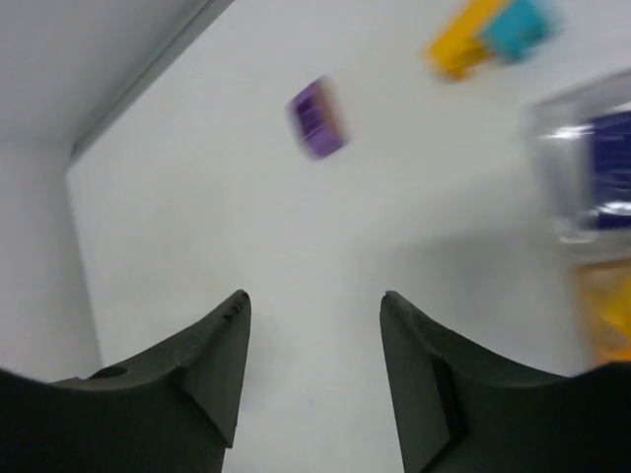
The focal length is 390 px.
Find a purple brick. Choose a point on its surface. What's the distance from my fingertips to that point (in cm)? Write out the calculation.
Where the fingertips would meet: at (315, 300), depth: about 14.9 cm
Purple brick: at (317, 118), depth: about 32.9 cm
Forward = object depth - fingertip depth = 32.9 - 14.9 = 18.0 cm
Right of the fingertips: about 0.0 cm
Down from the fingertips: about -12.6 cm
Distance = sqrt(forward^2 + right^2 + down^2) = sqrt(18.0^2 + 0.0^2 + (-12.6)^2) = 22.0 cm
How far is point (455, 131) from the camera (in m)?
0.275
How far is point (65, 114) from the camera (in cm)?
68.3
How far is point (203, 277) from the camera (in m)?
0.508
